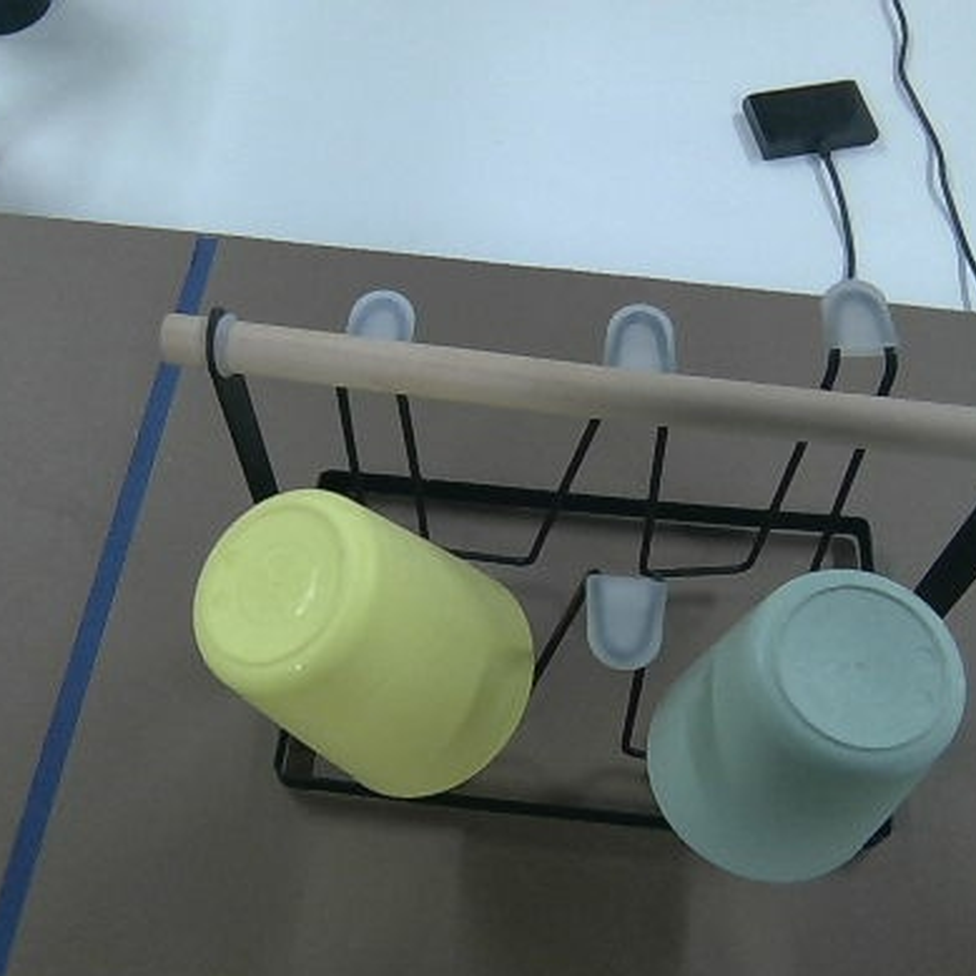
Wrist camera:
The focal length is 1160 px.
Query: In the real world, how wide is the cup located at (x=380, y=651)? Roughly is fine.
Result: About 63 millimeters, judging by the image.
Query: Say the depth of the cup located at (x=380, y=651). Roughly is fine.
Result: About 298 millimeters from the camera.
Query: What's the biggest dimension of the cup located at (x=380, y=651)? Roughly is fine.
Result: Somewhere around 103 millimeters.
